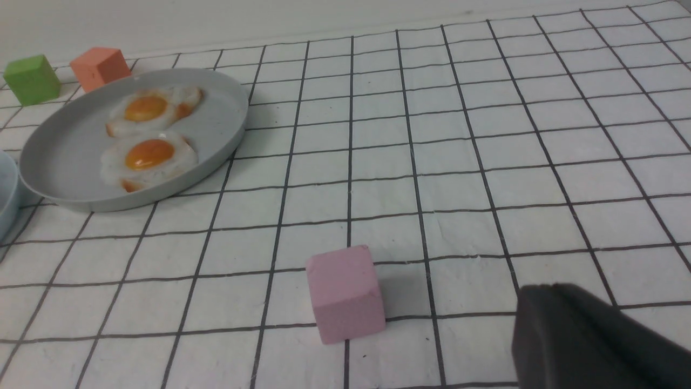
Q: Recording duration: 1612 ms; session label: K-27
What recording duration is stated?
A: The stated recording duration is 1612 ms.
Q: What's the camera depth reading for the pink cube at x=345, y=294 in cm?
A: about 24.1 cm
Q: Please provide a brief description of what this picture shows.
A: The picture shows a white surface marked with a grid of dark lines, on which there are a grey round dish holding two fried eggs, several coloured blocks and a partly visible light-coloured object at the left edge, with a dark shape in the lower right corner.
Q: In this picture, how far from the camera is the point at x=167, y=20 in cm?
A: about 54.5 cm
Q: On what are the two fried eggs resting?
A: On a grey round dish
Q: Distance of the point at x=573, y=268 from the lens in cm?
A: about 28.4 cm
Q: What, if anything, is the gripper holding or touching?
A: The gripper does not appear to be holding or touching any object.
